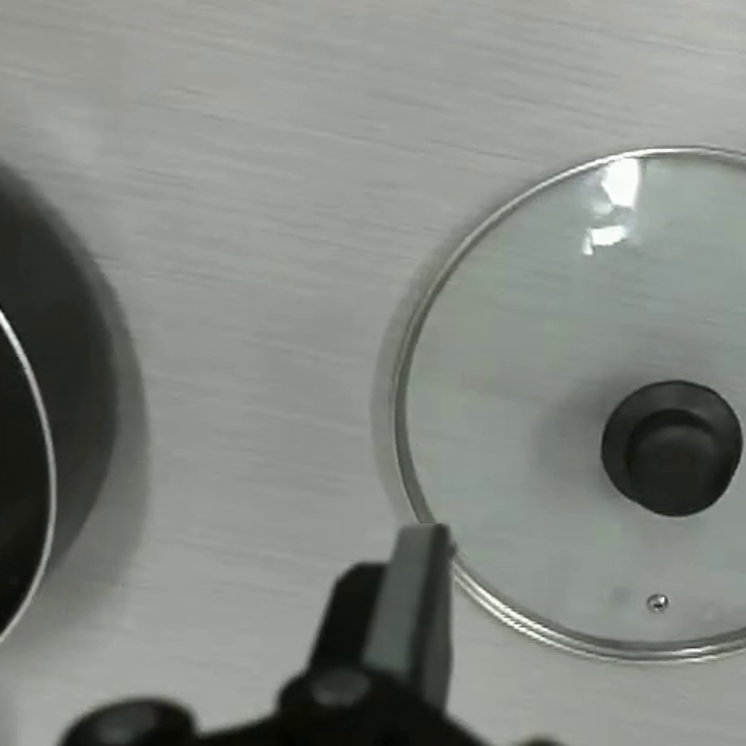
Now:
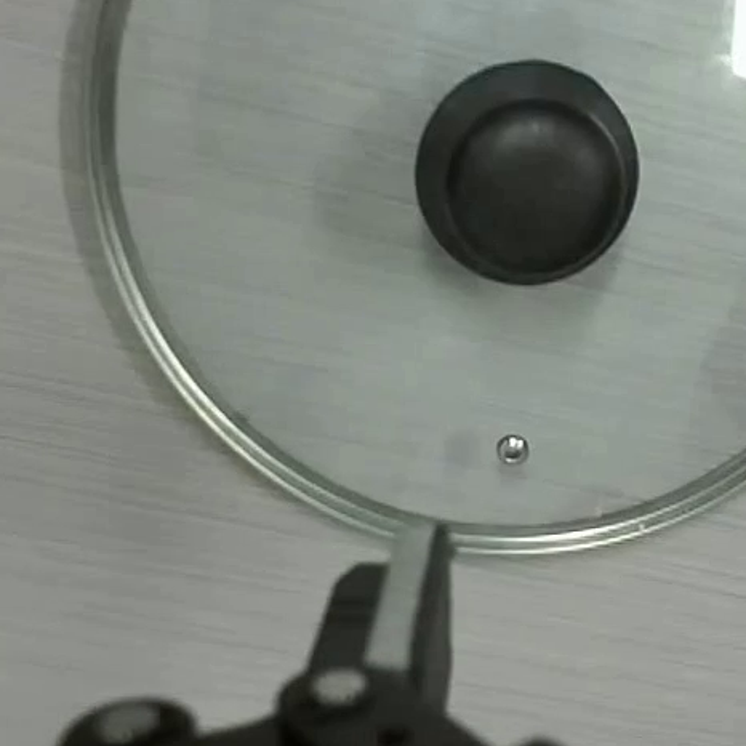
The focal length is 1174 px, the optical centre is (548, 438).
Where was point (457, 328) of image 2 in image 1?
[620, 521]
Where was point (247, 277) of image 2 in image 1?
[486, 492]
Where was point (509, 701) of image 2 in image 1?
out of view
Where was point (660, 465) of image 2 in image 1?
out of view
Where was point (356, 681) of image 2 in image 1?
on the gripper
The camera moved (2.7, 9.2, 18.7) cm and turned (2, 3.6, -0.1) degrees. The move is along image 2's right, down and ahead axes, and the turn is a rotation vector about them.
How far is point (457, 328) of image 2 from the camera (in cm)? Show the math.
Same point in image 1: (620, 521)
Lens distortion: small
Corrected for the turn = (620, 521) rotated by (-2, -3.6, 0.1) degrees = (546, 562)
Shift in y = 562 - 328 = 234 px
Pixels from centre = 562 - 438 = 124 px
Depth = (focal length · move down - pixels from centre · move ahead) / shift = (1174 · 9.2 - 124 · 18.7) / 234 = (10800.8 - 2318.8) / 234 = 8482 / 234 = 36.2 cm
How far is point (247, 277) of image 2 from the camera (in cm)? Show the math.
Same point in image 1: (486, 492)
Lens distortion: small
Corrected for the turn = (486, 492) rotated by (-2, -3.6, 0.1) degrees = (411, 533)
Shift in y = 533 - 277 = 256 px
Pixels from centre = 533 - 438 = 95 px
Depth = (focal length · move down - pixels from centre · move ahead) / shift = (1174 · 9.2 - 95 · 18.7) / 256 = (10800.8 - 1776.5) / 256 = 9024.3 / 256 = 35.3 cm
